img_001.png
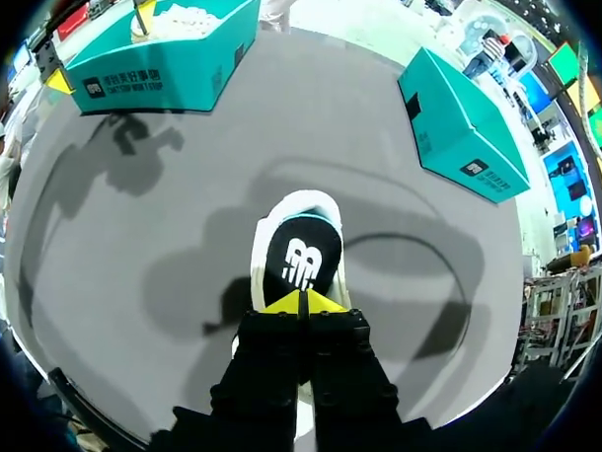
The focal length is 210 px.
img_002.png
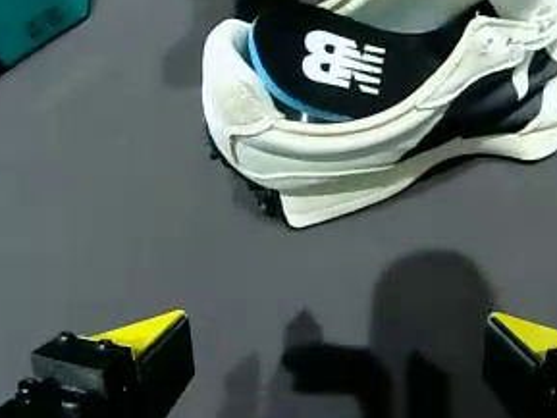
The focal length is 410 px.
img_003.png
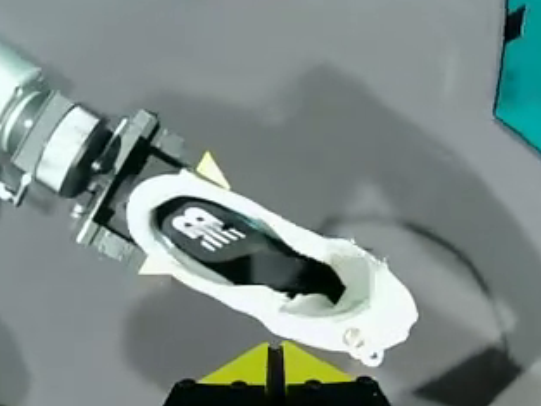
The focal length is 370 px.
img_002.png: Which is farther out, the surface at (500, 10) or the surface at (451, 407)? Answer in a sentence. Seen from the camera, of the surface at (500, 10) and the surface at (451, 407) the further one is the surface at (451, 407).
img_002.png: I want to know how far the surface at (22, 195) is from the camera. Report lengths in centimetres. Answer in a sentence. The z-distance from the camera to the surface at (22, 195) is 31.9 cm.
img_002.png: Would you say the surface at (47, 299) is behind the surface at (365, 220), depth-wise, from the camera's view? Yes.
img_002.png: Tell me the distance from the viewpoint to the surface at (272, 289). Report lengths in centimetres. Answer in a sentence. The surface at (272, 289) appears at a camera distance of 24.1 cm.
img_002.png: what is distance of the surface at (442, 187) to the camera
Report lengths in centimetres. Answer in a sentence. The estimated depth of the surface at (442, 187) from the camera is 23.1 cm.
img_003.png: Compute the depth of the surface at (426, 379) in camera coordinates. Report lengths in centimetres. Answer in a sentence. Judging by eye, the surface at (426, 379) is 38.9 cm from the camera.
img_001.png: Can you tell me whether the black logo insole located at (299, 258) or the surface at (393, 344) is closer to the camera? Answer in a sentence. The nearer to the camera, of the black logo insole located at (299, 258) and the surface at (393, 344), is the black logo insole located at (299, 258).
